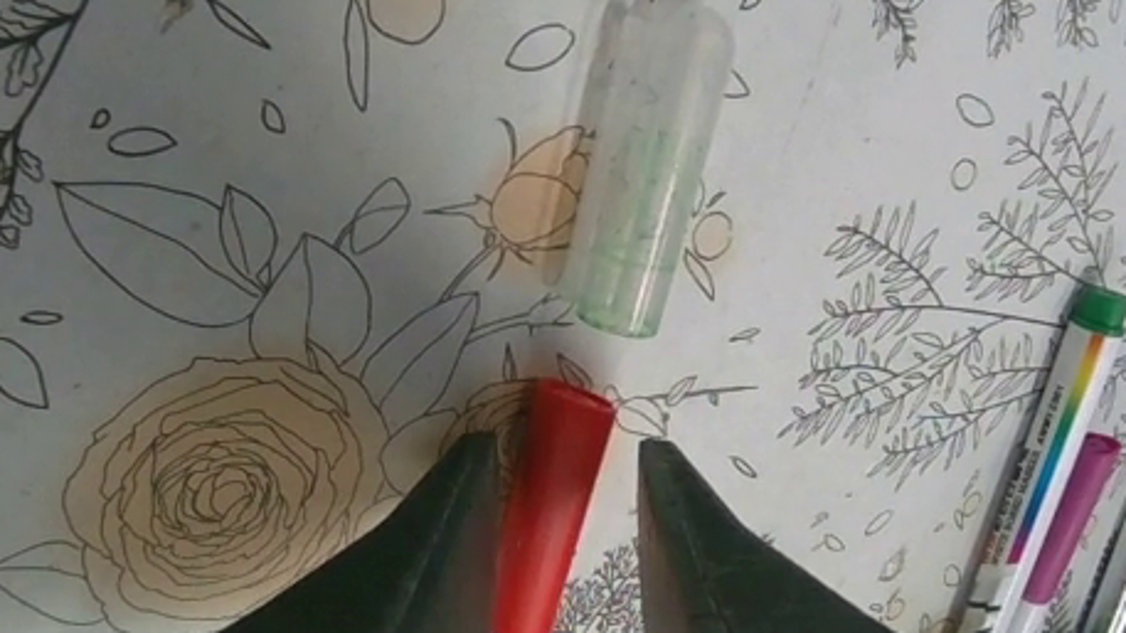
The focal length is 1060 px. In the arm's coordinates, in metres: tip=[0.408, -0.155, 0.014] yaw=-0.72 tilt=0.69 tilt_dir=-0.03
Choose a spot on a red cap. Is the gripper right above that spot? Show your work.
Red cap: at (553, 516)
Spot straight below the gripper: (569, 457)
Offset right in the image: about -0.003 m
Offset up in the image: about -0.009 m
Image right, in the arm's axes = (cos(yaw), sin(yaw)) = (cos(-0.72), sin(-0.72)) = (0.752, -0.659)
Image up, in the arm's axes = (-sin(yaw), cos(yaw)) = (0.659, 0.752)
Move = offset right * image right + offset up * image up = -0.003 * (0.752, -0.659) + (-0.009) * (0.659, 0.752) = (-0.008, -0.005) m
Goal = tip + move = (0.408, -0.155) + (-0.008, -0.005) = (0.400, -0.160) m
Length of the move = sqrt((-0.008)^2 + (-0.005)^2) = 0.009 m
Lined up (within 0.02 m)? 0.009 < 0.02, so yes
